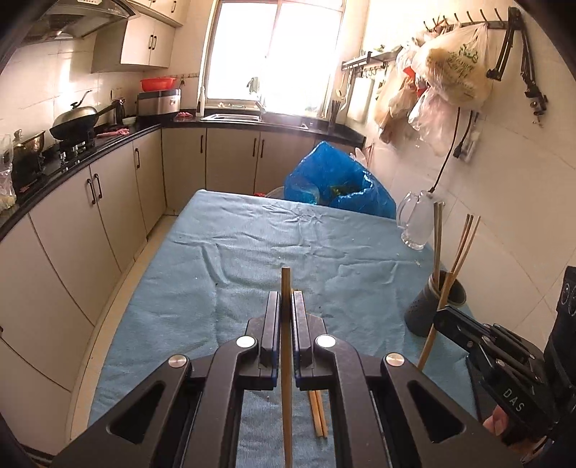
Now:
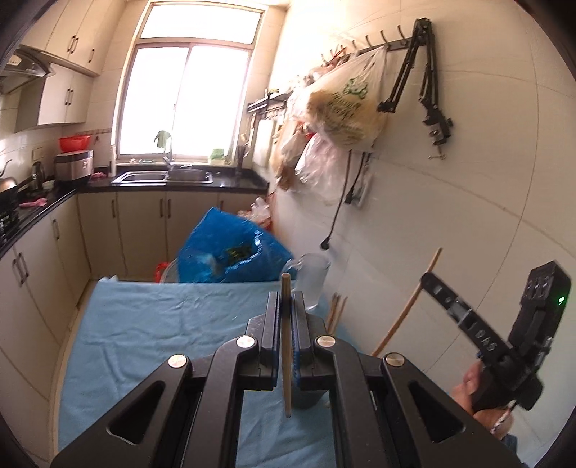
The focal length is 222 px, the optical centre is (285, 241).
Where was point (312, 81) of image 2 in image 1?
[422, 42]
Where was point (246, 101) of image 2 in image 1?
[341, 59]
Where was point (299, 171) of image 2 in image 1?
[412, 120]
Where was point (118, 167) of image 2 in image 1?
[206, 109]
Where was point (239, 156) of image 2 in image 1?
[333, 110]
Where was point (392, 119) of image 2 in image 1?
[496, 88]
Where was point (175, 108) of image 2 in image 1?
[267, 59]
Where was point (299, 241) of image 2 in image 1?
[398, 190]
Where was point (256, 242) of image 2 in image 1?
[367, 179]
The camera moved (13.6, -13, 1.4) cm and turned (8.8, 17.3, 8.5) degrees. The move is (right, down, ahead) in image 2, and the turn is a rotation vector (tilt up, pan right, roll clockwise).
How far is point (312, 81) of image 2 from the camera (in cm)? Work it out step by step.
Match in image 1: (422, 42)
Lens distortion: too large to triangulate
Depth ≈ 69.6 cm
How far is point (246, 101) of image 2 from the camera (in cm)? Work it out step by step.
Match in image 1: (341, 59)
Lens distortion: too large to triangulate
Depth ≈ 163.7 cm
